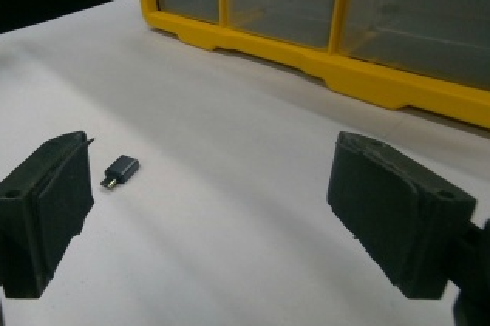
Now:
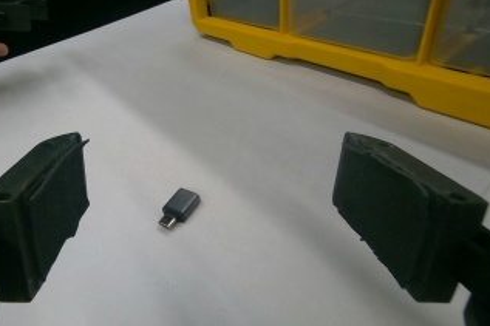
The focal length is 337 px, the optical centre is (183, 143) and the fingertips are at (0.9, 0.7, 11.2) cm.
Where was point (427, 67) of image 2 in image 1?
[336, 56]
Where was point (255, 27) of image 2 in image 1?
[198, 20]
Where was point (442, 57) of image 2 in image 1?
[348, 49]
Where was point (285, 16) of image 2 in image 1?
[223, 11]
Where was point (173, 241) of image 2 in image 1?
[116, 201]
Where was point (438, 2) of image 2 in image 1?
[342, 3]
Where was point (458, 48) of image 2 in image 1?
[361, 42]
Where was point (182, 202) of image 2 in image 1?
[122, 166]
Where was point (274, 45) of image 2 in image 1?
[215, 37]
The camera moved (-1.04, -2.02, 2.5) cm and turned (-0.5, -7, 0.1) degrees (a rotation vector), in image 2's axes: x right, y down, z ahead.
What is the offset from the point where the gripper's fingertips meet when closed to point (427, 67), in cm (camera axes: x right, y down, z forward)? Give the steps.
Match in image 1: (336, 56)
Lens distortion: small
Corrected for the turn = (336, 56) rotated by (0.5, 7, -0.1) degrees = (389, 47)
Parallax in x = 389 − 427 = -38 px
Pixels from centre = 389 − 183 = 206 px
Depth = (focal length × move right − pixels from centre × move ahead) ÷ parallax = (337 × (-1.04) − 206 × 2.5) ÷ (-38) = (-350.48 − 515) ÷ (-38) = -865.48 ÷ (-38) = 22.8 cm
Right of the camera ≈ 16.7 cm
Down from the camera ≈ -5.2 cm
Offset = (right, down, depth) − fingertips = (16.7, -5.2, 22.8) − (0.9, 0.7, 11.2) = (15.8, -5.9, 11.6) cm
Is that point where the fingertips would close? no
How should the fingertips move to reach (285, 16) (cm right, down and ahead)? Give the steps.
Match in image 1: (223, 11)
Lens distortion: small
Corrected for the turn = (223, 11) rotated by (0.5, 7, -0.1) degrees = (266, 4)
Parallax in x = 266 − 285 = -19 px
Pixels from centre = 266 − 183 = 83 px
Depth = (focal length × move right − pixels from centre × move ahead) ÷ parallax = (337 × (-1.04) − 83 × 2.5) ÷ (-19) = (-350.48 − 207.5) ÷ (-19) = -557.98 ÷ (-19) = 29.4 cm
Right of the camera = (x − centre x) × depth ÷ focal length = (285 − 183) × 29.4 ÷ 337 = 8.9 cm
Down from the camera = (y − centre y) × depth ÷ focal length = (16 − 143) × 29.4 ÷ 337 = -11.1 cm
Offset = (right, down, depth) − fingertips = (8.9, -11.1, 29.4) − (0.9, 0.7, 11.2) = (8.0, -11.8, 18.2) cm
Is that point where the fingertips would close? no
